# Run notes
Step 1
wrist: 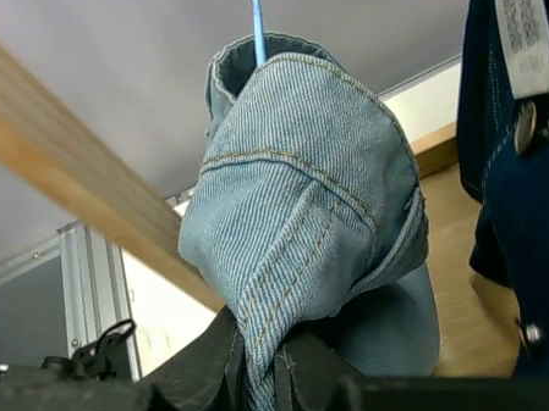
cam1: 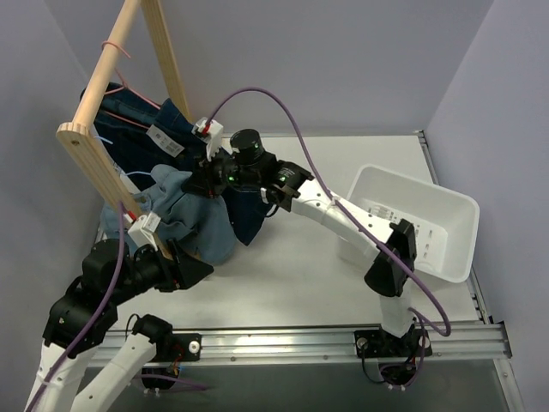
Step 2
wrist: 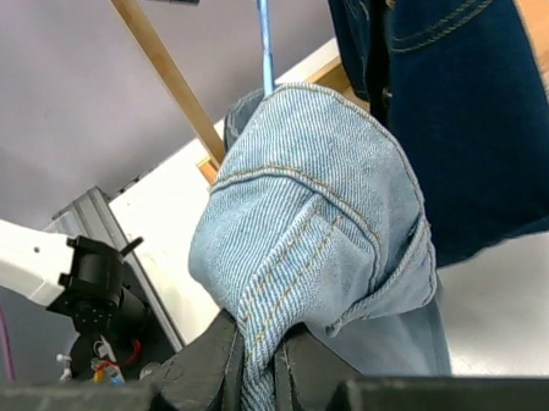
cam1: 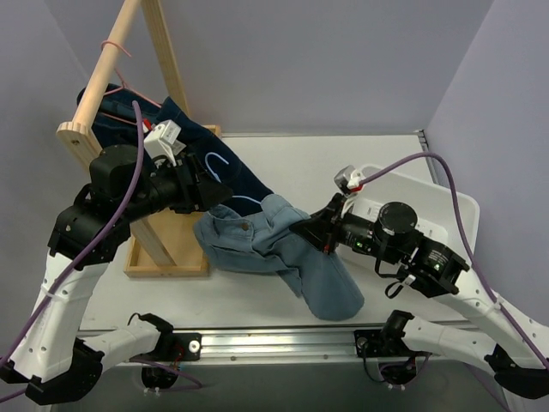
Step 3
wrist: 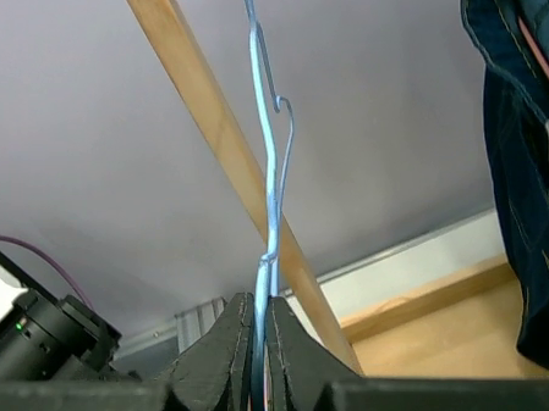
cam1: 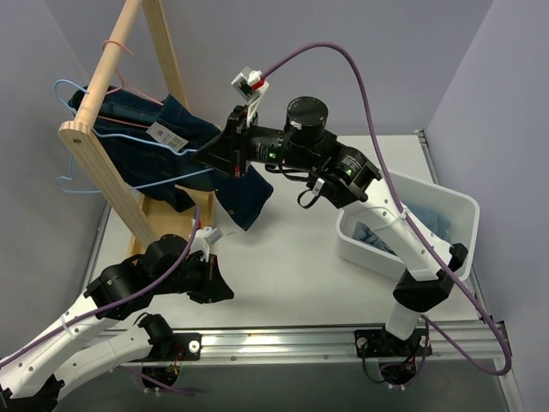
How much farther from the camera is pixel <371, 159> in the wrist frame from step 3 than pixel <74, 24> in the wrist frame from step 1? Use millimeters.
245 mm

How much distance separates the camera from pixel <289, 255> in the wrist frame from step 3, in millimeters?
about 350 mm

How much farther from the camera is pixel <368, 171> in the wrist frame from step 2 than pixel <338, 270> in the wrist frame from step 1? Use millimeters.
25 mm

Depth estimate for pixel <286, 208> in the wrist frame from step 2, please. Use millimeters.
about 130 mm

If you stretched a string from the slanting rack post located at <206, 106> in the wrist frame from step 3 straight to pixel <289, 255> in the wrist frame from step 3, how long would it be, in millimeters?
about 133 mm

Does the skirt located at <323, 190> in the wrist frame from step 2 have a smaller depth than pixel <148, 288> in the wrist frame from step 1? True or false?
true

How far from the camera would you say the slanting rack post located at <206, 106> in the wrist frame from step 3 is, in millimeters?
about 264 mm

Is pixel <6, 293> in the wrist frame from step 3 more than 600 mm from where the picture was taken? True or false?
false

